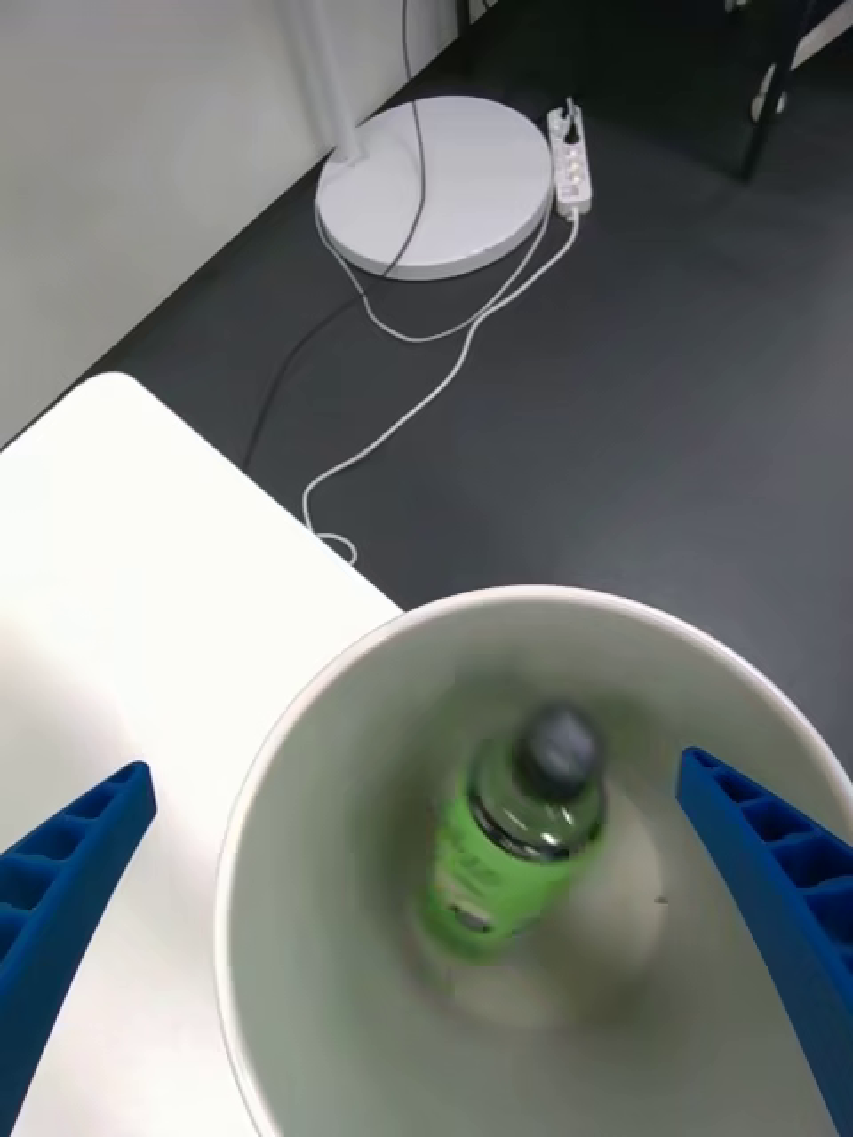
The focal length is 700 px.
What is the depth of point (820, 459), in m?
1.28
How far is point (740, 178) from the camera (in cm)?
159.7
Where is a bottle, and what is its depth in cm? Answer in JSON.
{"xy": [505, 842], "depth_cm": 28.8}
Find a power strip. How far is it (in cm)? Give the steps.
Location: (573, 183)
Opposite edges: (553, 159), (586, 156)
Size in pixels = sqrt((586 - 553)^2 + (159 - 156)^2) = 33 px
Actual size ≈ 7.8 cm
Depth = focal length * actual size / size in pixels = 700 * 7.8 / 33 = 165.5 cm
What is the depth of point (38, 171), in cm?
129.5
